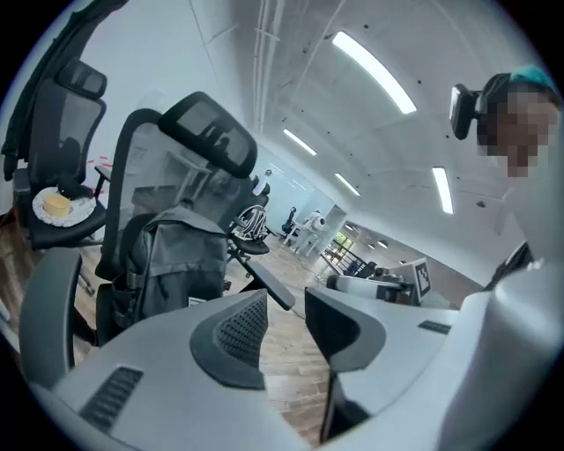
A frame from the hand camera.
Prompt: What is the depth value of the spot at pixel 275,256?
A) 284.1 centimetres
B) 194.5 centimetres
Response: A) 284.1 centimetres

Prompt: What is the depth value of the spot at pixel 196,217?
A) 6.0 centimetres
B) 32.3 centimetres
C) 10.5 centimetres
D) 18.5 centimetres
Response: B) 32.3 centimetres

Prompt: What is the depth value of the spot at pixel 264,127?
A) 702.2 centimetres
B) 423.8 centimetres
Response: B) 423.8 centimetres

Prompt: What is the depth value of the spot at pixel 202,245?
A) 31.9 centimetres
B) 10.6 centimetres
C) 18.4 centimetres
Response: A) 31.9 centimetres

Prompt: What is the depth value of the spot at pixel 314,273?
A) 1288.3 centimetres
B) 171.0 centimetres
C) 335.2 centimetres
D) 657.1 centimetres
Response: C) 335.2 centimetres

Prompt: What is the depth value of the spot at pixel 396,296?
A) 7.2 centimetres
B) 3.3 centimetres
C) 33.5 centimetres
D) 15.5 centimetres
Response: D) 15.5 centimetres

